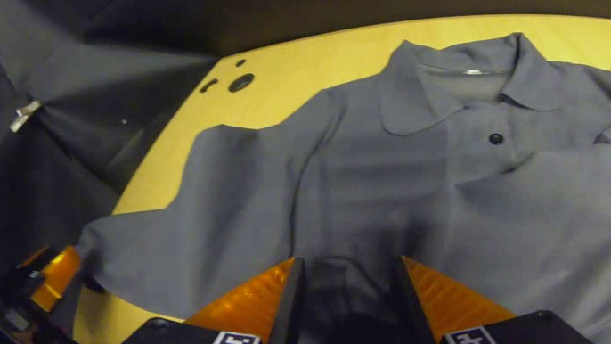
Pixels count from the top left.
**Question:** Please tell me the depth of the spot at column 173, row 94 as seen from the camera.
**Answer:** About 0.563 meters from the camera.

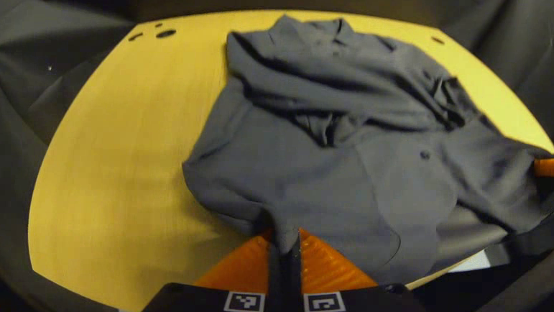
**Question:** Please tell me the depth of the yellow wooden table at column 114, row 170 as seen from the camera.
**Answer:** About 0.241 meters from the camera.

